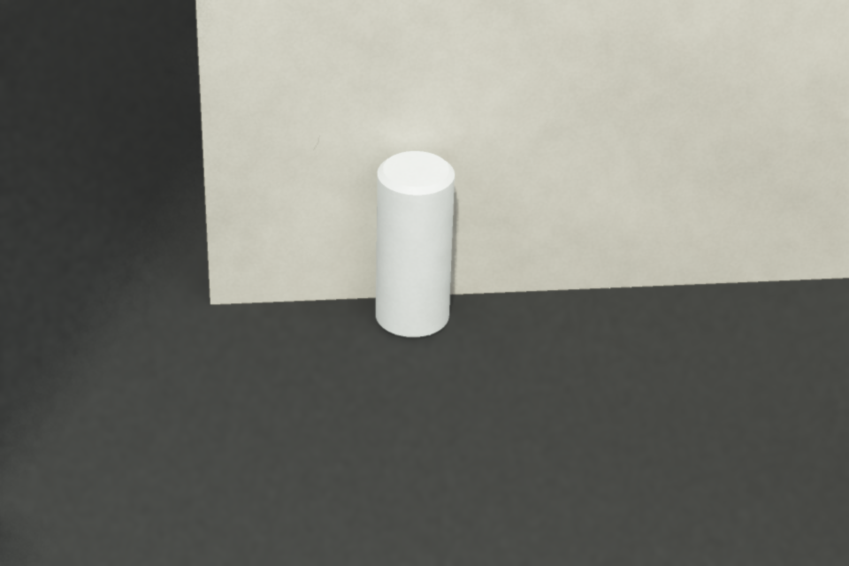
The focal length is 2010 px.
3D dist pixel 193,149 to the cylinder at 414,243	4 in.
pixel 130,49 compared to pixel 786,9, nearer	Pixel 786,9.
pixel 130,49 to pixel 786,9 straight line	9 in.
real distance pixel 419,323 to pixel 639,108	3 in.
